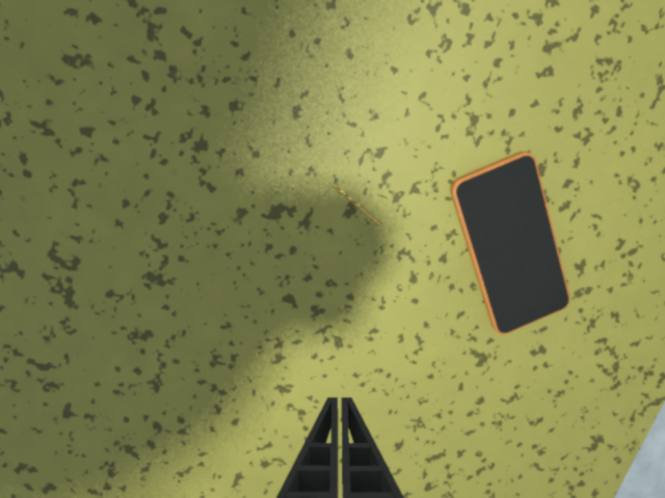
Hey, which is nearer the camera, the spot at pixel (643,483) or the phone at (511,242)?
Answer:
The phone at (511,242).
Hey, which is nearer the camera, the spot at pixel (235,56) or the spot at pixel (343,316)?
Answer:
The spot at pixel (235,56).
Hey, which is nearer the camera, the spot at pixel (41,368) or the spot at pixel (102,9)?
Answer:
The spot at pixel (102,9).
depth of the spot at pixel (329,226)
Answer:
About 45.5 cm.
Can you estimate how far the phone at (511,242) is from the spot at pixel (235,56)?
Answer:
About 25.5 cm.
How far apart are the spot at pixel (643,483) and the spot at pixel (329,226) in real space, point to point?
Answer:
About 176.1 cm.
